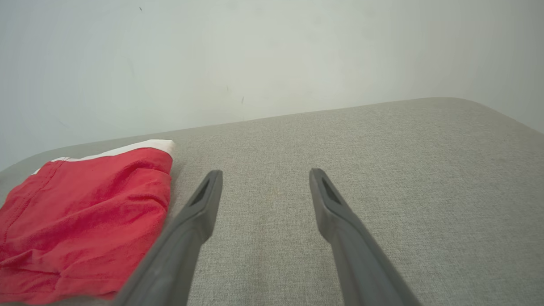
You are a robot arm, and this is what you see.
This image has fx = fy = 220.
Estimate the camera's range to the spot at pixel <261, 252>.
18.2 cm
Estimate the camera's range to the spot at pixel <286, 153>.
30.2 cm
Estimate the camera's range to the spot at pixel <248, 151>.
32.5 cm
